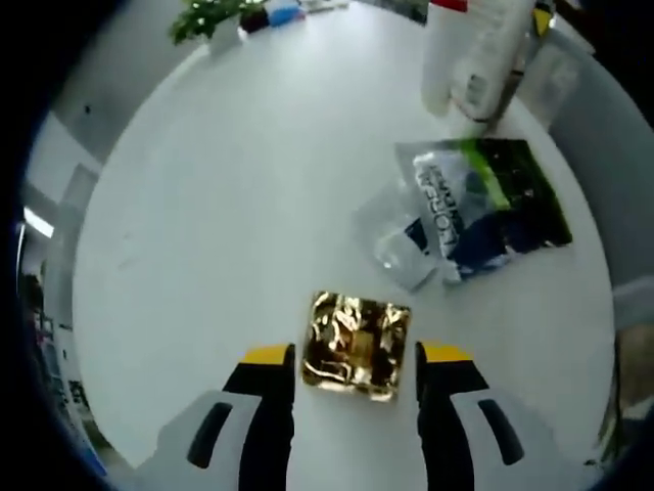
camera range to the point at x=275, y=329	134 millimetres
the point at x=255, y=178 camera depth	173 millimetres
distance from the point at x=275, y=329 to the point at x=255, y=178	128 millimetres
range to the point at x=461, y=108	132 millimetres
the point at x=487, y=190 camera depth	140 millimetres
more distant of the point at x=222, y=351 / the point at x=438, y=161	the point at x=438, y=161
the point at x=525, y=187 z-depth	136 millimetres
